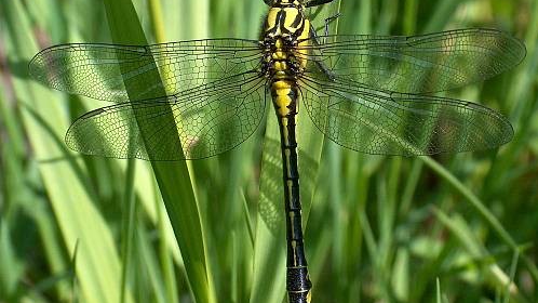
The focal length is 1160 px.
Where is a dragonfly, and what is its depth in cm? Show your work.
Location: (293, 80)
Edges: (38, 80), (522, 58)
Size in pixels = sqrt((522 - 38)^2 + (80 - 58)^2) = 484 px
Real size ≈ 6.8 cm
Distance = focal length * real size / size in pixels = 1160 * 6.8 / 484 = 16.3 cm
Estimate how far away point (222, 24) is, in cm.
19.9
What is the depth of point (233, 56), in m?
0.167
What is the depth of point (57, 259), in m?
0.183
